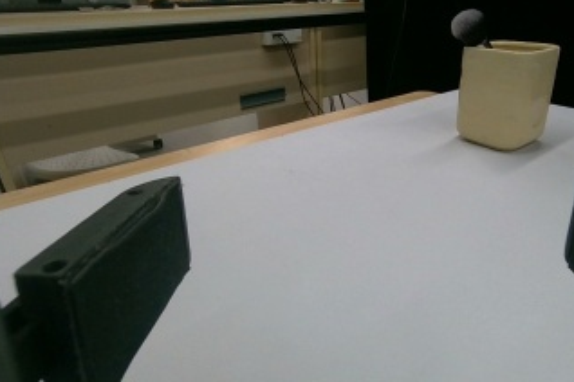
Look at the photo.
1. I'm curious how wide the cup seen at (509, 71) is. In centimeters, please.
Maybe 9.4 centimetres.
